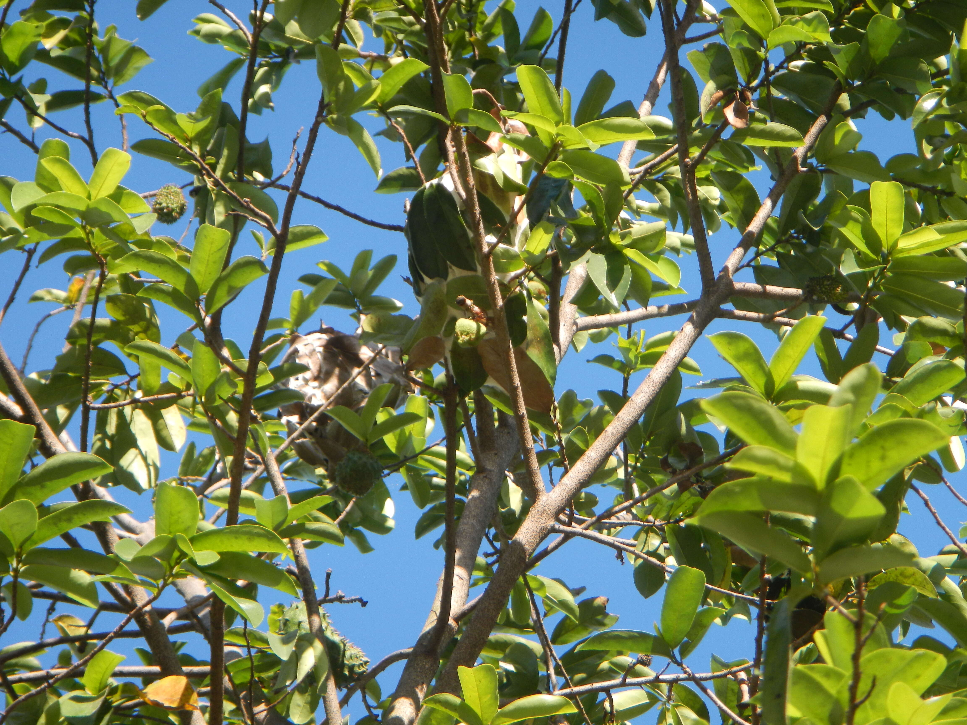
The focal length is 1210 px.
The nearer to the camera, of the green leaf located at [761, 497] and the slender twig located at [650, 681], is the green leaf.
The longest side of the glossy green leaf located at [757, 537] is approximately 10 centimeters.
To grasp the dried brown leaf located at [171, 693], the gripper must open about 4 centimeters.
